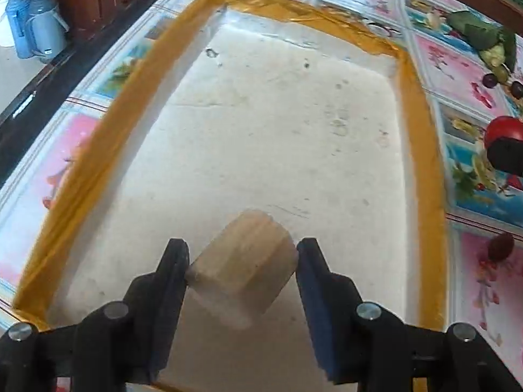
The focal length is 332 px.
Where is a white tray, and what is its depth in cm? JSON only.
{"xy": [273, 125], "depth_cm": 23.4}
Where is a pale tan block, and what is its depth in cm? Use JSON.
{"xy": [243, 279], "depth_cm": 9.8}
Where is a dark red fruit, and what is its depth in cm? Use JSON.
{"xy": [500, 246], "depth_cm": 18.3}
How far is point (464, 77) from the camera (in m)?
0.340
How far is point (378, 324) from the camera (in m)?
0.068
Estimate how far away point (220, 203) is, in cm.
18.9
